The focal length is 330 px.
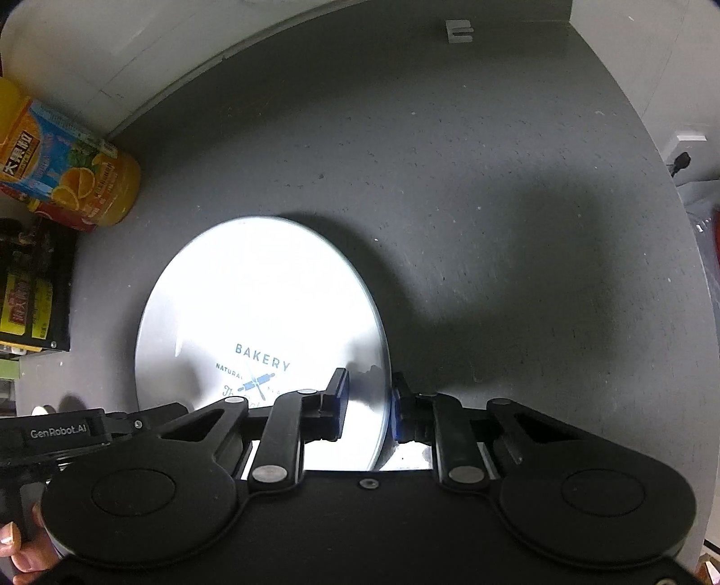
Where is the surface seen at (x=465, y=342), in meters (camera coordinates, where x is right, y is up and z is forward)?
(0.045, -0.021, 0.152)

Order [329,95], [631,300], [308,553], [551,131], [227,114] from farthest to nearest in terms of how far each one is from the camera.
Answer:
[227,114] > [329,95] > [551,131] > [631,300] > [308,553]

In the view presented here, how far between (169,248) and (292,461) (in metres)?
0.226

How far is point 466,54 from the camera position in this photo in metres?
0.180

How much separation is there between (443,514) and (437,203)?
0.493 ft

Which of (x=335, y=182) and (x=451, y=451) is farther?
(x=335, y=182)

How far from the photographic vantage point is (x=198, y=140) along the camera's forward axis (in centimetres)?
23.8

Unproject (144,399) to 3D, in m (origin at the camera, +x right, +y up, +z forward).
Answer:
(-0.131, -0.060, 0.154)

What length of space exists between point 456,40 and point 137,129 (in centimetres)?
28.8

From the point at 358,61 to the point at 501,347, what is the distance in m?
0.218

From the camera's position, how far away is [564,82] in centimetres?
15.7

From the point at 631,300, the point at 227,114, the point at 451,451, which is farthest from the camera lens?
the point at 227,114

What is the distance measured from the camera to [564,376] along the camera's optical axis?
13.5 centimetres

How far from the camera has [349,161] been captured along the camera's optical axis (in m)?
0.187

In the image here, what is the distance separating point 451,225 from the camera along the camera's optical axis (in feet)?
0.537

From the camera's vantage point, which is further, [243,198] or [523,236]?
[243,198]

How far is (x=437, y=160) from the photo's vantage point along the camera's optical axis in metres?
0.172

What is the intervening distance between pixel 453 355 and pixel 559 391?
2.20 inches

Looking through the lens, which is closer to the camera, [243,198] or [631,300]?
[631,300]

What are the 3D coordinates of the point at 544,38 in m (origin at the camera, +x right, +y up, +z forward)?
(0.130, 0.192, 0.165)

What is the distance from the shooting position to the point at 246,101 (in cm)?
22.8

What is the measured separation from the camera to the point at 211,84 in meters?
0.211

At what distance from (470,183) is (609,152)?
92 mm
